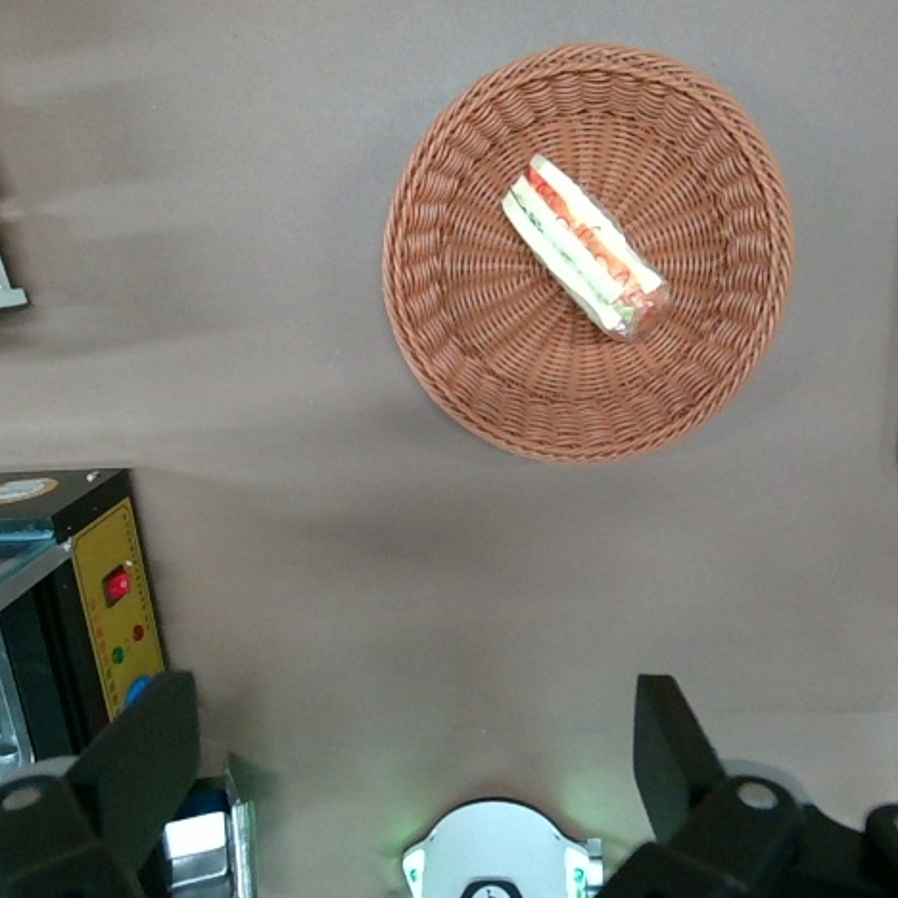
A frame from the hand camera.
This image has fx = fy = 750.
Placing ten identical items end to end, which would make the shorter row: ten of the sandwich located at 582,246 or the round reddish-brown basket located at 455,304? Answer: the sandwich
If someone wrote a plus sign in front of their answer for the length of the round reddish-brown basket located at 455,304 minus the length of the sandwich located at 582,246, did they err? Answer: no
